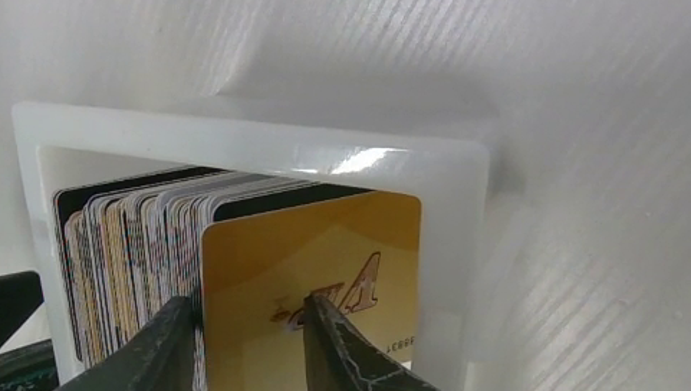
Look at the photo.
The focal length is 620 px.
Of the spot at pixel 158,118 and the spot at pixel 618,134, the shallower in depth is the spot at pixel 158,118.
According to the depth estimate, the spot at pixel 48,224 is 160 mm from the camera.
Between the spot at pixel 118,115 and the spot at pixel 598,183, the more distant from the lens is the spot at pixel 598,183.
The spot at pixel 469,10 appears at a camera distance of 179 mm.
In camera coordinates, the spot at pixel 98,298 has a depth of 162 mm.
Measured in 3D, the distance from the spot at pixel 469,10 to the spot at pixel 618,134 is 51 mm.
